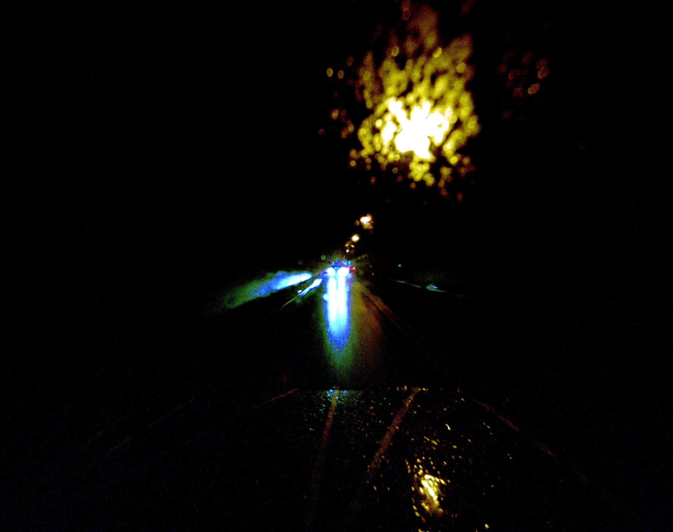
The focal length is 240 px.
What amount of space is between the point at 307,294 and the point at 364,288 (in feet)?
14.9

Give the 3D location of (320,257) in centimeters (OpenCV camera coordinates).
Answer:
(-320, -207, 4255)

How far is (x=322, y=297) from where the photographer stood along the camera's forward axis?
12.7 meters

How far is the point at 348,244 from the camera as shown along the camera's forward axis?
120ft

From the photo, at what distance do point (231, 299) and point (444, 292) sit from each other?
9952 mm

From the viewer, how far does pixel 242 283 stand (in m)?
8.82

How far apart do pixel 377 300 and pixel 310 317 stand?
13.8 ft

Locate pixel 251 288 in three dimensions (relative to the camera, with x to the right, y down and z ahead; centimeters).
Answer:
(-356, 83, 979)

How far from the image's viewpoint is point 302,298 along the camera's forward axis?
40.6 feet

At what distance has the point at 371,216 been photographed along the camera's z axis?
1659cm

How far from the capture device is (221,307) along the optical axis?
23.0ft

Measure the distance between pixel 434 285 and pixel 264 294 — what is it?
10.7 m

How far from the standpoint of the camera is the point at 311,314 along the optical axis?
27.2ft

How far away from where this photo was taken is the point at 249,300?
30.0 ft

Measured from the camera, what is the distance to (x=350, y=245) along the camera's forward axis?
38.7 metres

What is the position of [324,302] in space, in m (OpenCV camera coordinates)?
(-0.64, 1.58, 11.11)

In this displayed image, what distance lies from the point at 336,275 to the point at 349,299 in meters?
23.1
